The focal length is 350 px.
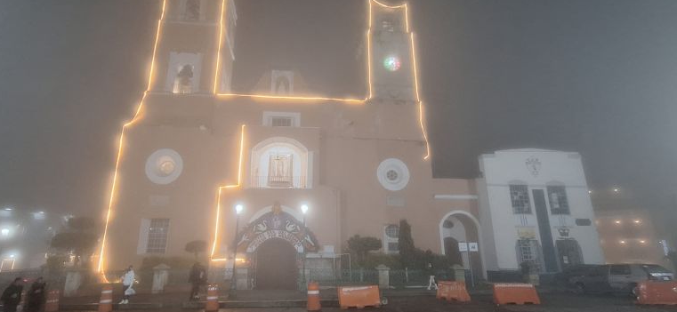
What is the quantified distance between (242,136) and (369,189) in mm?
9643

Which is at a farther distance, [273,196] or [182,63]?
[182,63]

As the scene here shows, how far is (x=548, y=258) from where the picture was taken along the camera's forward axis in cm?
2538

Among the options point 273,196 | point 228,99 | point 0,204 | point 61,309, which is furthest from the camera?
point 0,204

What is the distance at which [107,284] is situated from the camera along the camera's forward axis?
12.7 metres

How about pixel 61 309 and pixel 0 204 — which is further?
pixel 0 204

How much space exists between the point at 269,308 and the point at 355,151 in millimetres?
14717

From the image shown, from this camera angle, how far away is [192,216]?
21.7 m

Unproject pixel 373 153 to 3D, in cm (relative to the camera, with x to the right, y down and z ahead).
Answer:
(251, -20, 2615)

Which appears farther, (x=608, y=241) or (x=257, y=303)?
(x=608, y=241)

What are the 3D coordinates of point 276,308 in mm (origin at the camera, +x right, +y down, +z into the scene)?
(-2368, 5720, 13160)

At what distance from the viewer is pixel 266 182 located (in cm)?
2418

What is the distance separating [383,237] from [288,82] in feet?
48.2

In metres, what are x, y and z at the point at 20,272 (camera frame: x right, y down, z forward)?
(-25.10, 9.21, 26.40)

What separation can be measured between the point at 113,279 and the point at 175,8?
20.6 meters

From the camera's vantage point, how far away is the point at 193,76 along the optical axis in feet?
86.1

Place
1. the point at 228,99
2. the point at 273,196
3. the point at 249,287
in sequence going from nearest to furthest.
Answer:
the point at 249,287 < the point at 273,196 < the point at 228,99

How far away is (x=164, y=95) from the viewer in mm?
25128

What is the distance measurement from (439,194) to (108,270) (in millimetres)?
22118

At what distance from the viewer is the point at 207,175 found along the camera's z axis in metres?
22.9

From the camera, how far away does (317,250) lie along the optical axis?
19.4 m

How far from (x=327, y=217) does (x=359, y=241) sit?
2433 millimetres

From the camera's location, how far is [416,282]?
20.5 metres
